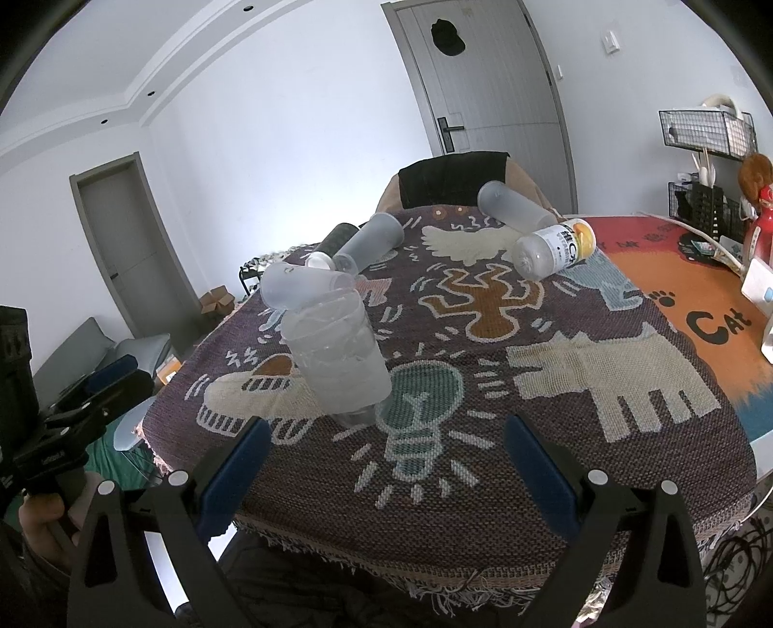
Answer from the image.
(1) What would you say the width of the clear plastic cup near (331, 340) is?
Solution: The width of the clear plastic cup near (331, 340) is 5.9 cm.
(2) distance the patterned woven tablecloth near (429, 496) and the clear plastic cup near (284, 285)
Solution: The patterned woven tablecloth near (429, 496) and the clear plastic cup near (284, 285) sit about 38.8 cm from each other.
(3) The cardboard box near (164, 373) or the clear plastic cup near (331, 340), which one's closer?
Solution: Of the clear plastic cup near (331, 340) and the cardboard box near (164, 373), nearest the camera position is the clear plastic cup.
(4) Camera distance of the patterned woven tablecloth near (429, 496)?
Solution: Relative to the camera, the patterned woven tablecloth near (429, 496) sits at a depth of 17.7 cm.
